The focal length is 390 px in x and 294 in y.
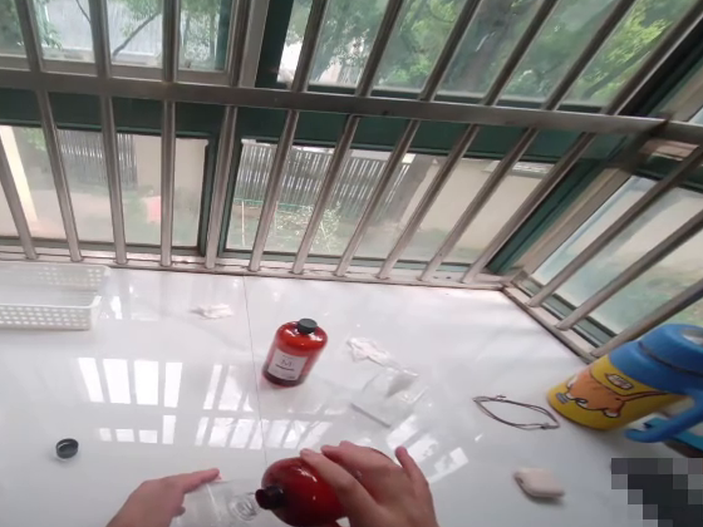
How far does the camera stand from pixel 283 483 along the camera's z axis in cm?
29.8

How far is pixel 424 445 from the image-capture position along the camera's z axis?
4.136ft

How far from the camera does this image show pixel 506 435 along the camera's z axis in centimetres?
115.1

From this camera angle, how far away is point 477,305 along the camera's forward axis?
40.72 inches

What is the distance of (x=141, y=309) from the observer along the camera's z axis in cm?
83.5

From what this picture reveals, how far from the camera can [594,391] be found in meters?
0.671

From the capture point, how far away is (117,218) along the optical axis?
70.0 centimetres

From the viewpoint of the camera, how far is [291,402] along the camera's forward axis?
55.1cm

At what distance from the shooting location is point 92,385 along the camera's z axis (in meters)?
0.993

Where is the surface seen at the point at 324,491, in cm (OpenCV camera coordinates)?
(-1.4, 25.0, 29.8)
